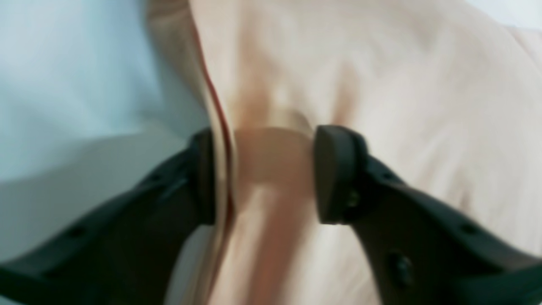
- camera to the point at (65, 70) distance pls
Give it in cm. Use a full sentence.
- Along the camera's viewing axis, the point at (65, 70) is 10 centimetres out.
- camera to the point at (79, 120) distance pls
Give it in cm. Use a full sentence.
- Along the camera's viewing axis, the point at (79, 120) is 10 centimetres out.
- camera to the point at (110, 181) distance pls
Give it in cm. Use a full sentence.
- Along the camera's viewing axis, the point at (110, 181) is 10 centimetres out.
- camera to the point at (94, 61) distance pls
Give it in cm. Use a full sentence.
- Along the camera's viewing axis, the point at (94, 61) is 10 centimetres out.
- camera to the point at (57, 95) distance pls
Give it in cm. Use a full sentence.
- Along the camera's viewing axis, the point at (57, 95) is 10 centimetres out.
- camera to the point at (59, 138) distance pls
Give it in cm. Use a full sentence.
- Along the camera's viewing axis, the point at (59, 138) is 10 centimetres out.
